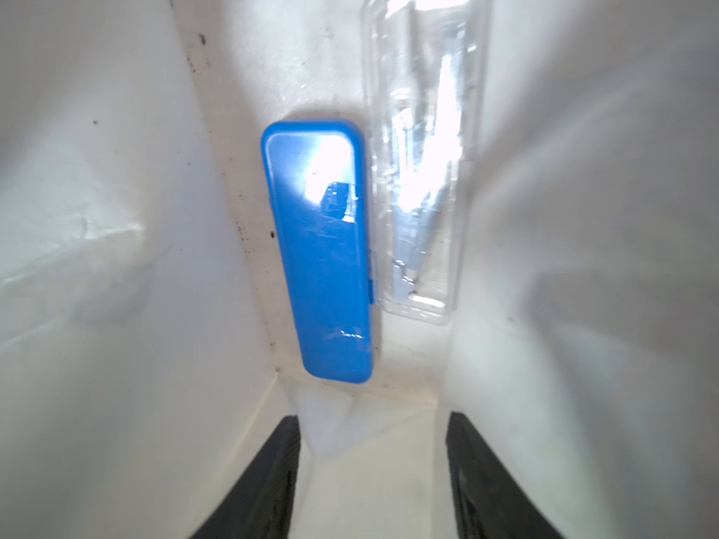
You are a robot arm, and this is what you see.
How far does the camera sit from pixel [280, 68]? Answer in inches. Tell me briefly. The depth of pixel [280, 68] is 5.2 in.
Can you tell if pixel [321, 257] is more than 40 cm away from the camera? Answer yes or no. no
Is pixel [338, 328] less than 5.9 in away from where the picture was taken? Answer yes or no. no
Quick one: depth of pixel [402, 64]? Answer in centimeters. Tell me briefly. Measured from the camera, pixel [402, 64] is 11.5 cm away.
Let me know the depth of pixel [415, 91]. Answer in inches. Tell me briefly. From the lens, pixel [415, 91] is about 4.7 in away.
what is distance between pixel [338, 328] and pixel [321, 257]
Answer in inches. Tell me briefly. Measured in 3D, the distance from pixel [338, 328] to pixel [321, 257] is 1.9 in.
